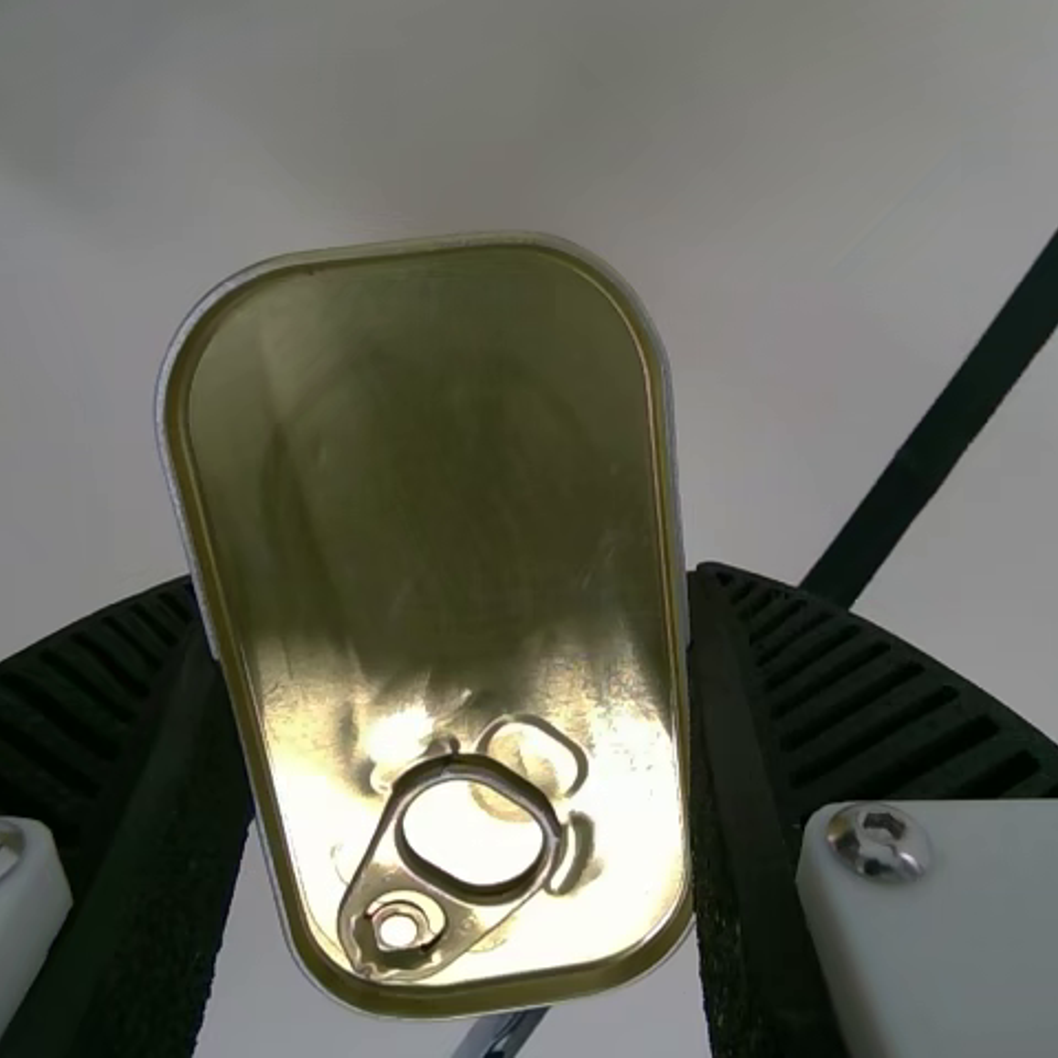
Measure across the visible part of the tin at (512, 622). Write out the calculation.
Physical span ~ 5.3 cm
Endpoints: (211, 649), (683, 607)
Span in the image = sqrt((683 - 211)**2 + (649 - 607)**2) = 474 px
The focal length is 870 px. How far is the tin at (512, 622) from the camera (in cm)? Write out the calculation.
Distance from the camera = focal length * physical span / span in the image = 870 * 5.3 / 474 = 9.7 cm
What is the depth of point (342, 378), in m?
0.095
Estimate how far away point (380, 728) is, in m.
0.101
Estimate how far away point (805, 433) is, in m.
0.266
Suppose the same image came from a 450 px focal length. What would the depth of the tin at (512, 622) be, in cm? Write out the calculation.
Distance from the camera = focal length * physical span / span in the image = 450 * 5.3 / 474 = 5.0 cm
